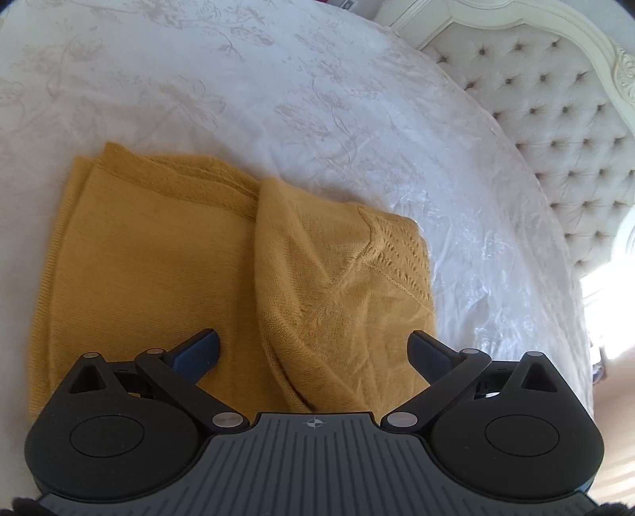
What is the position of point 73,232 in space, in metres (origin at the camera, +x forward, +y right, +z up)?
(0.106, -0.116, 0.016)

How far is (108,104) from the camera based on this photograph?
5.64 inches

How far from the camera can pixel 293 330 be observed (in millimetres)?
131

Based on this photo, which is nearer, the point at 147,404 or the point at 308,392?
the point at 147,404

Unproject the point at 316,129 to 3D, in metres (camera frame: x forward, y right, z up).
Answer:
(0.264, 0.003, 0.132)

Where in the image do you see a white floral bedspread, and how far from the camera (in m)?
(278, 79), 0.269 m

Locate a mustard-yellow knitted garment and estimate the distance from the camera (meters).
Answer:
[191, 270], 0.140 meters

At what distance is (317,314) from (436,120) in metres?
0.69

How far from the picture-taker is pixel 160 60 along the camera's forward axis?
18.6 cm

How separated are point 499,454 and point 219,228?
0.16m

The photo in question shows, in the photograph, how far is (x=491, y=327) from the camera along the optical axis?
333 millimetres

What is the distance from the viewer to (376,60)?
561mm

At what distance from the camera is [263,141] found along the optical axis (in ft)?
0.69

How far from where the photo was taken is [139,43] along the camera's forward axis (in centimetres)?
17.8

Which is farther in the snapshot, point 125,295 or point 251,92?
point 251,92

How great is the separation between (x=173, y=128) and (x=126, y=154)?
0.04 metres

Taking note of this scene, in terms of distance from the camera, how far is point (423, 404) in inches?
2.59

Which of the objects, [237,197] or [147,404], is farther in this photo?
[237,197]

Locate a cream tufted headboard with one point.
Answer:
(556, 119)

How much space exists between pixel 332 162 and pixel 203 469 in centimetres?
24.8
